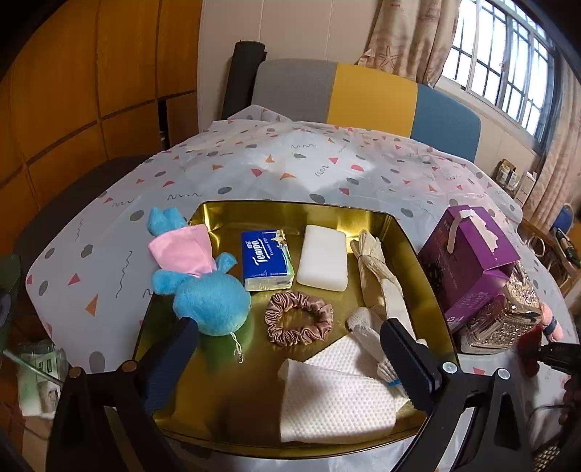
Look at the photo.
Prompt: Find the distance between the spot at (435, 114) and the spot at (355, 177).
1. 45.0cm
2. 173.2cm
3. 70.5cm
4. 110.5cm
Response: 3

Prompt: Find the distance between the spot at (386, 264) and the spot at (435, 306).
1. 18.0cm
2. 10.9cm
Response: 2

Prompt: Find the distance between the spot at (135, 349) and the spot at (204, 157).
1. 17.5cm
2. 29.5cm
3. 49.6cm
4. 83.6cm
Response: 3

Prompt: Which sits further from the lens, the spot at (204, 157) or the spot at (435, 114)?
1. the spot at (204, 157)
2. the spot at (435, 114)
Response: 2

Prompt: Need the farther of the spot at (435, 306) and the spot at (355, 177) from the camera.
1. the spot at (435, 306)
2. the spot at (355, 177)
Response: 2

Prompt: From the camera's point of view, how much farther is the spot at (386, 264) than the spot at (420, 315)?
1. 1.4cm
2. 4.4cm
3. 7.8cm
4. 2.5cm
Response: 3

